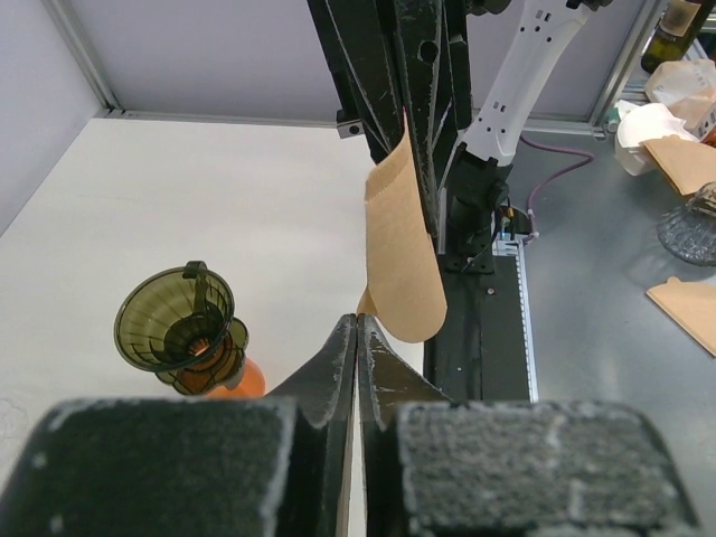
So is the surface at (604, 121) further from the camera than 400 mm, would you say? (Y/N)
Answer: Y
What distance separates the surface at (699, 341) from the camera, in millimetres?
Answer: 578 mm
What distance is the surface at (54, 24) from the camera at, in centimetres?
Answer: 80.9 cm
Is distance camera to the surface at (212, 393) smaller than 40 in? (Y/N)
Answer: Y
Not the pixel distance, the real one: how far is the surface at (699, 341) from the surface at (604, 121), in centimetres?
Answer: 46.4 cm
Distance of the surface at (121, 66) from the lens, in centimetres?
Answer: 89.3 cm
